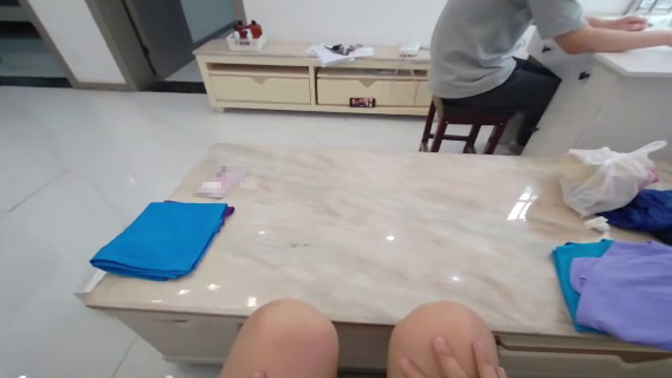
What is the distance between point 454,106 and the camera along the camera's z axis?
1.42 metres

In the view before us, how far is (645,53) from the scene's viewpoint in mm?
1142

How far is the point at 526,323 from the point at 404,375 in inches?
13.13

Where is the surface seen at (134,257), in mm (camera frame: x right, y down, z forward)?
(-374, 171, 668)

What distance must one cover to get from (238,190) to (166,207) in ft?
0.57

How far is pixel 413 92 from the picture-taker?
220.6 cm

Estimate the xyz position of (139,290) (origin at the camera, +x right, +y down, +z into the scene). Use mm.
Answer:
(-349, 240, 630)

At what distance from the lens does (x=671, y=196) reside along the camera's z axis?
81.3cm

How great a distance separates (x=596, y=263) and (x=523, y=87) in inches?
40.75

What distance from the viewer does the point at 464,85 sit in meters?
1.33

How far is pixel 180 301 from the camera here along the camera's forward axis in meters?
0.61

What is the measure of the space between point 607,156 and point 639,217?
18.8 centimetres

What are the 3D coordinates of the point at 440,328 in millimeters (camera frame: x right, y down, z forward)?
(114, 203, 377)

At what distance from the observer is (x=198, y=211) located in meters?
0.81

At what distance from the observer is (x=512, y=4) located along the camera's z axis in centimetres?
114.7

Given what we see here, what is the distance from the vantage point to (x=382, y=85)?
2174mm

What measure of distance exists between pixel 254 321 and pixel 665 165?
4.523 ft
